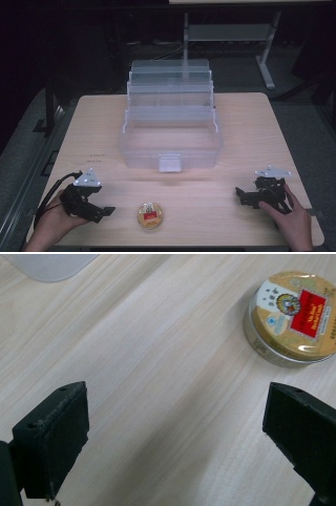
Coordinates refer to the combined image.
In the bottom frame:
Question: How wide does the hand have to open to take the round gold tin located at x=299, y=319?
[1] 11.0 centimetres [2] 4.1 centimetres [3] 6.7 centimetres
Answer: 3

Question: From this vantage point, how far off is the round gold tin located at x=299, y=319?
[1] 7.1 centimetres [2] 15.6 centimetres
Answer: 2

